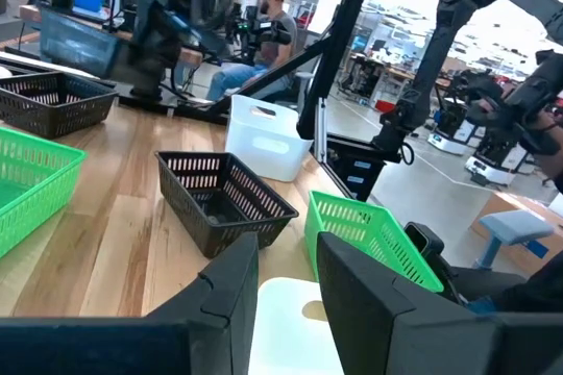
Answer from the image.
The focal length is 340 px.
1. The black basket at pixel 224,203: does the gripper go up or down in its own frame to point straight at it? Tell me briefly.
It's down.
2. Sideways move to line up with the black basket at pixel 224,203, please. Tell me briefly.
That's 2.4 in left.
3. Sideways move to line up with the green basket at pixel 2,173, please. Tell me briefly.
That's 11.1 in left.
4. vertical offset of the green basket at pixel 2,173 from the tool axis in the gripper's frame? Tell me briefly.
It's 1.9 in down in the gripper's frame.
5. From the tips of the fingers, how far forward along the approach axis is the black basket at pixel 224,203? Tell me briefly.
Around 13.2 in forward.
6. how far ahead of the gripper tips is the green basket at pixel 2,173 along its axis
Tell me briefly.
9.4 in.
